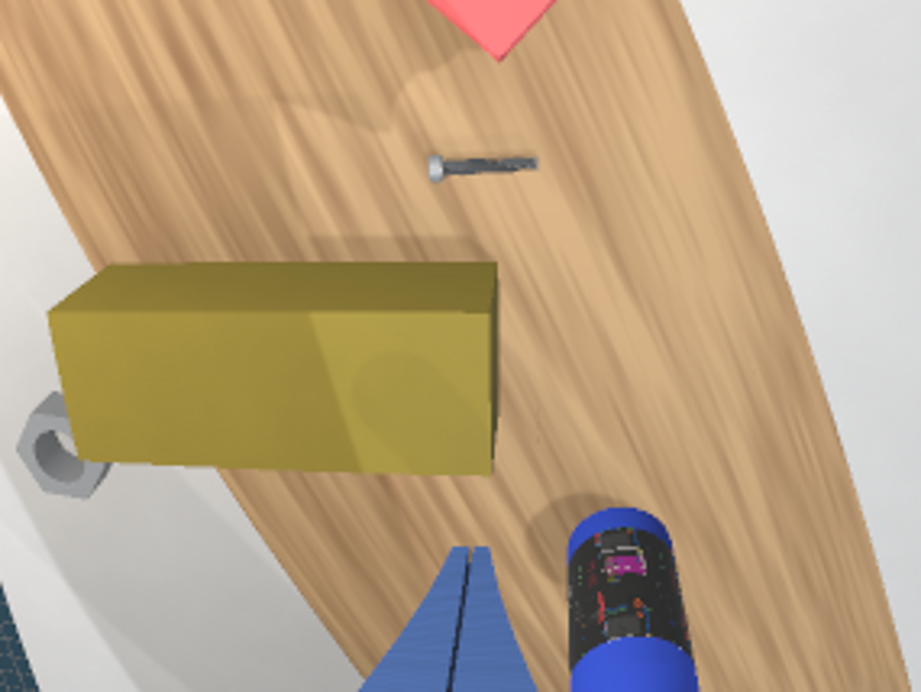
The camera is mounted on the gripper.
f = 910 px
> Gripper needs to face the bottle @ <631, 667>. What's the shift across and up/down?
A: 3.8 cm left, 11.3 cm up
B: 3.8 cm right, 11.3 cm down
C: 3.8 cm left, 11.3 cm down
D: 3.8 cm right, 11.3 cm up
B
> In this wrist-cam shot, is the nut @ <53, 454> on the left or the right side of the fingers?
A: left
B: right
A
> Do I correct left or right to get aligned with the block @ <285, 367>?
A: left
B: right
A
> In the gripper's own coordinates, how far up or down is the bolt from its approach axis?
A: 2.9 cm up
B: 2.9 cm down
A
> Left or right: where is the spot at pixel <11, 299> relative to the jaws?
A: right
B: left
B
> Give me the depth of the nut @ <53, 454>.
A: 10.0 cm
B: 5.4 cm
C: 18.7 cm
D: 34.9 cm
D
